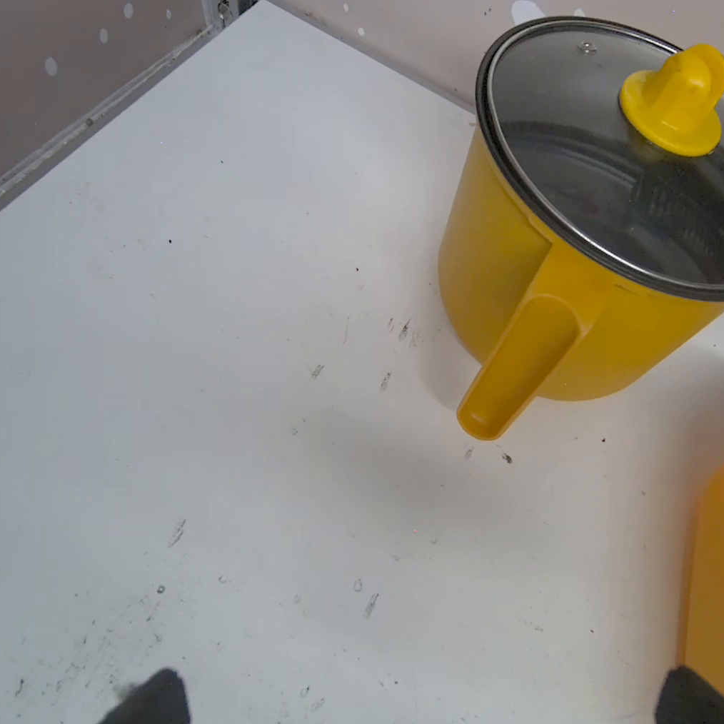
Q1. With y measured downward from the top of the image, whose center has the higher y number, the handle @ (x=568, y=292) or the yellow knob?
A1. the handle

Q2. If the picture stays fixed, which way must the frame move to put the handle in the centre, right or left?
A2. right

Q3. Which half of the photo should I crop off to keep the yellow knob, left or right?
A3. left

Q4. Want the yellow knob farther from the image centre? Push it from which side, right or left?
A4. left

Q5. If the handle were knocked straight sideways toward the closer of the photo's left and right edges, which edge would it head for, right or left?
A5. right

